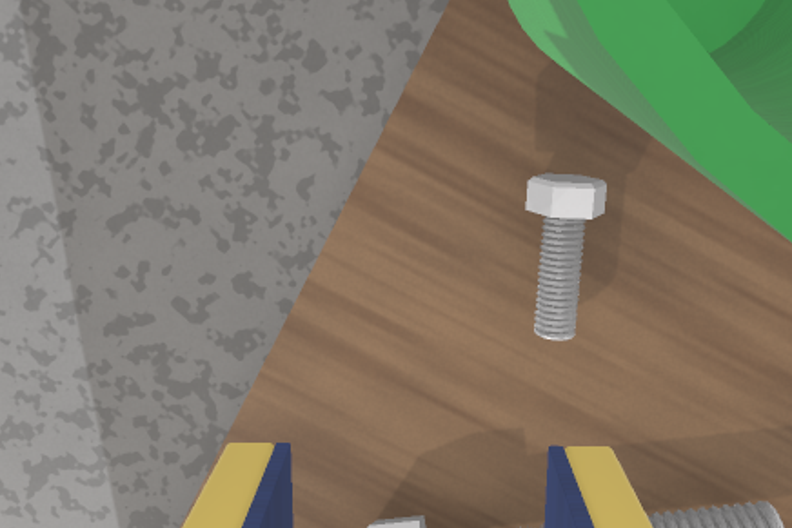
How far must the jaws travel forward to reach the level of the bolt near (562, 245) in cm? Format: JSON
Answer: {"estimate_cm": 3.3}
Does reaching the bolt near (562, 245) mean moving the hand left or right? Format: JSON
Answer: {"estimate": "right"}
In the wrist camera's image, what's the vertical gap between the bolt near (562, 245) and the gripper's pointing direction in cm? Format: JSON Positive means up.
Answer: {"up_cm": 2.8}
